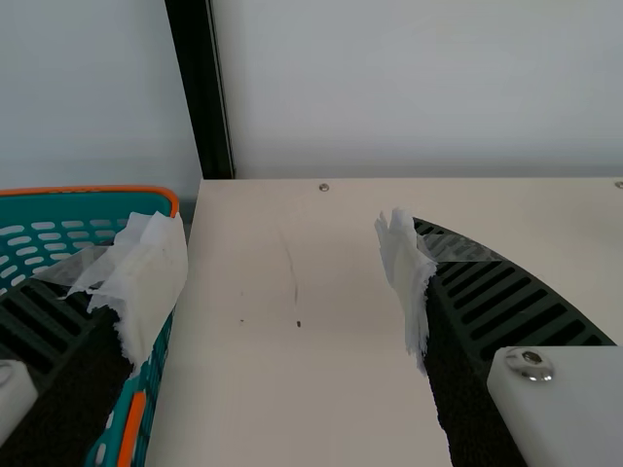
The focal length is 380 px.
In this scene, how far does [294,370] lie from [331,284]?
10.5 cm

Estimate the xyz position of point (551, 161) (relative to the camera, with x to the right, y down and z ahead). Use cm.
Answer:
(38.6, -10.5, 60.5)

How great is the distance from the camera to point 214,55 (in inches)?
16.58

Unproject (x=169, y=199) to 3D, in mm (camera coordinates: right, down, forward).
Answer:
(-160, -31, 428)

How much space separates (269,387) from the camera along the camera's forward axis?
1.159ft

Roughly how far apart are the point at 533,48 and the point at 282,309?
45.3 cm

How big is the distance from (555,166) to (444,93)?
24.7cm

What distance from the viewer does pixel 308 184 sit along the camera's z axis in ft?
1.764

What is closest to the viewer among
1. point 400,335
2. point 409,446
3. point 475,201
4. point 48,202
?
point 409,446

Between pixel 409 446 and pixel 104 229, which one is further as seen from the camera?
pixel 104 229

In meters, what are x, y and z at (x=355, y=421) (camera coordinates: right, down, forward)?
(0.039, 0.174, 0.338)

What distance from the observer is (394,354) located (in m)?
0.380

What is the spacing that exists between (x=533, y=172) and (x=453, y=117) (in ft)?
0.616

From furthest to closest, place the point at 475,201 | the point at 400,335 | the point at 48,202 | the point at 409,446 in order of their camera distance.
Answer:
the point at 475,201, the point at 48,202, the point at 400,335, the point at 409,446

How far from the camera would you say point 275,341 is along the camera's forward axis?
38.2 centimetres

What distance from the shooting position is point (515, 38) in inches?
18.51

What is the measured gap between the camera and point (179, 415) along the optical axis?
0.334m

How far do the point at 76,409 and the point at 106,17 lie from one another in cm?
48.8

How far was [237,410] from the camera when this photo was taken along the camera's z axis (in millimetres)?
339

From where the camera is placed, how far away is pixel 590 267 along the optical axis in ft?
1.520

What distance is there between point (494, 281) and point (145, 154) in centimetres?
57.1

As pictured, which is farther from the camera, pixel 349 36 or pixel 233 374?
pixel 349 36

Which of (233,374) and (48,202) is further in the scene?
(48,202)
